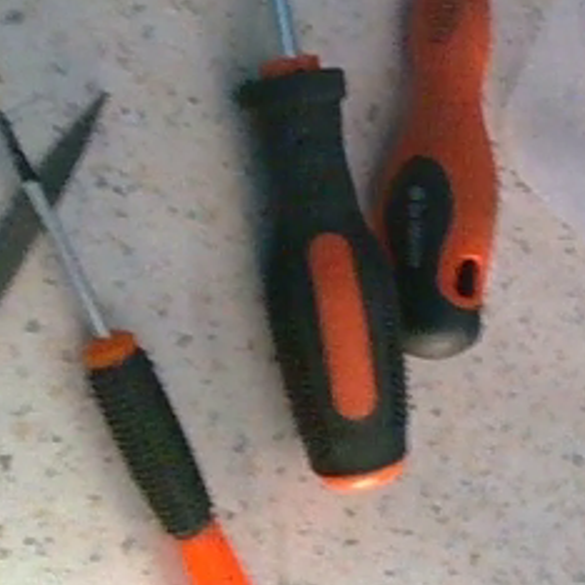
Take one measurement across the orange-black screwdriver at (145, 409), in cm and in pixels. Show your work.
Real size: about 1.3 cm
Edge pixels: (108, 427), (166, 399)
Size in pixels = sqrt((166 - 108)^2 + (427 - 399)^2) = 64 px
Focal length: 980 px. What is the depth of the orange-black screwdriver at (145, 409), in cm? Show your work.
Distance = focal length * real size / size in pixels = 980 * 1.3 / 64 = 19.9 cm
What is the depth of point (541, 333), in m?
0.302
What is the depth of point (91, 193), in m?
0.202
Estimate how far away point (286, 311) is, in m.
0.214
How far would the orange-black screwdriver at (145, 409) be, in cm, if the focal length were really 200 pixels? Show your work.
Distance = focal length * real size / size in pixels = 200 * 1.3 / 64 = 4.1 cm
